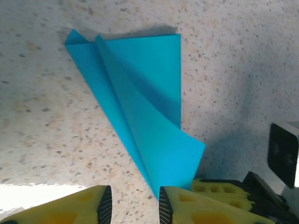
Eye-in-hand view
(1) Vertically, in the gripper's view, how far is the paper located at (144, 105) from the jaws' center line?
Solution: up 0.9cm
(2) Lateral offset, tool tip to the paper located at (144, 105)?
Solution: right 0.5cm
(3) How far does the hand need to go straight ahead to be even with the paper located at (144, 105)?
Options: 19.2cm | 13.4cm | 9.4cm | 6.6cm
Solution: 6.6cm
